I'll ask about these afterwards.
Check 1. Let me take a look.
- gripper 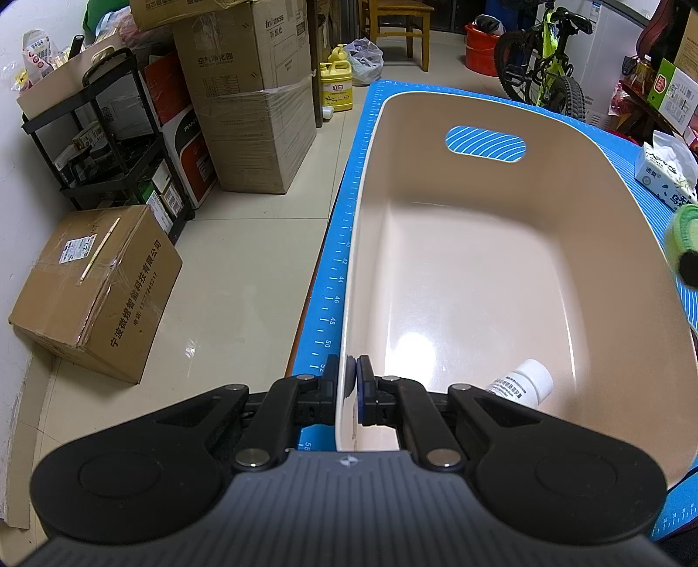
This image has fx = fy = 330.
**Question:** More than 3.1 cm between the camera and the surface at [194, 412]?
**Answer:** Yep.

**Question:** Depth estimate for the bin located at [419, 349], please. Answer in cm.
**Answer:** It's about 23.4 cm away.

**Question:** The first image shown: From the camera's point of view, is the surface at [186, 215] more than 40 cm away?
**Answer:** Yep.

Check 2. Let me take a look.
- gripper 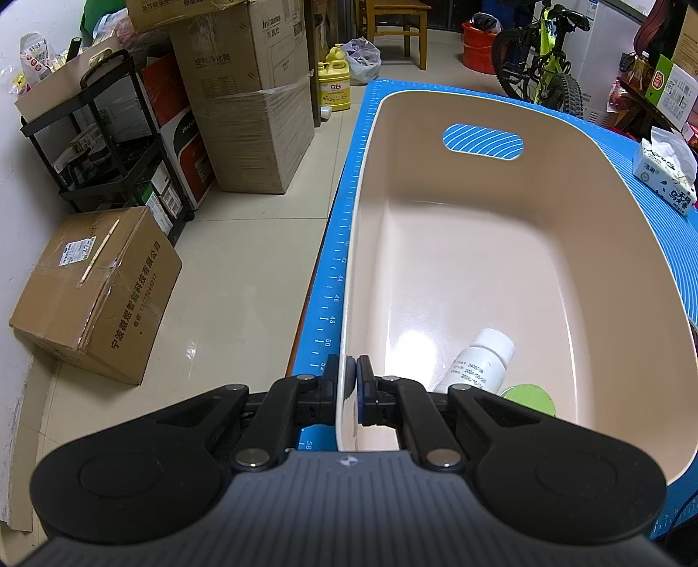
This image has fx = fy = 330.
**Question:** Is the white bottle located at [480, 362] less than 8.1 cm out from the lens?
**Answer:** Nope.

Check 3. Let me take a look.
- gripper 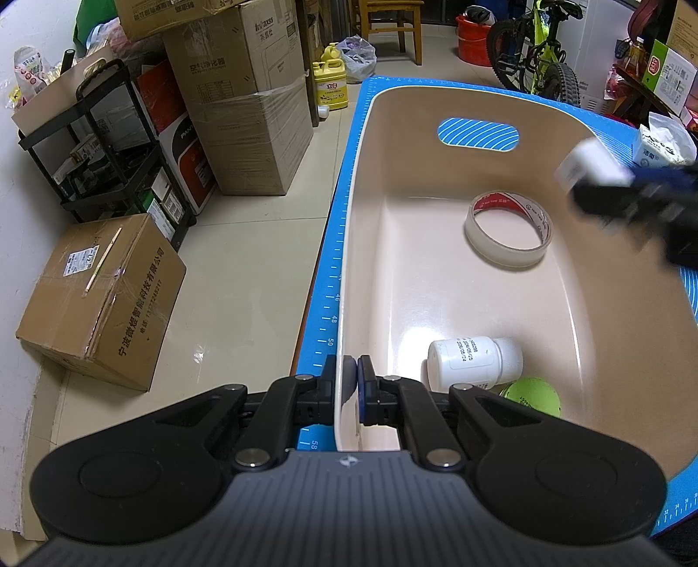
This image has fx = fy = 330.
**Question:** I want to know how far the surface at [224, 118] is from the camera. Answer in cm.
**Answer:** 77.7 cm or so.

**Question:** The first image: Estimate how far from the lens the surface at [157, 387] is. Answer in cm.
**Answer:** Maybe 66.9 cm.

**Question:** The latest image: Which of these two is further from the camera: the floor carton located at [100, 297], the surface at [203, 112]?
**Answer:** The surface at [203, 112] is more distant.

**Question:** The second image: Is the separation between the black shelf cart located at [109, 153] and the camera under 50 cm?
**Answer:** Nope.

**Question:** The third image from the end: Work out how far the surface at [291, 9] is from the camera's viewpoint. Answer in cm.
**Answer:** Approximately 66.4 cm.

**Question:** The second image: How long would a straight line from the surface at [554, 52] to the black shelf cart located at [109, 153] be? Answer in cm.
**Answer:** Looks like 132.1 cm.

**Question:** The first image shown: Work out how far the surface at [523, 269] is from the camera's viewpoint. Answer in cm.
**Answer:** 27.2 cm from the camera.

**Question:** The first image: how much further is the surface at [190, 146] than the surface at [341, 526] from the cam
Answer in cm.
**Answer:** Close to 82.1 cm.

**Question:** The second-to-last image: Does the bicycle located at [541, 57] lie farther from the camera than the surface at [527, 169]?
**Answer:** Yep.

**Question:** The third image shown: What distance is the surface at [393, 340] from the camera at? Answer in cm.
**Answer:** About 23.6 cm from the camera.

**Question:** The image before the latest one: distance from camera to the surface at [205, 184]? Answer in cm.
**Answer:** It's roughly 100.6 cm from the lens.

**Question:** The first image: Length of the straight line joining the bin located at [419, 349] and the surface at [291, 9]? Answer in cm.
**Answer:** I'd say 95.4 cm.

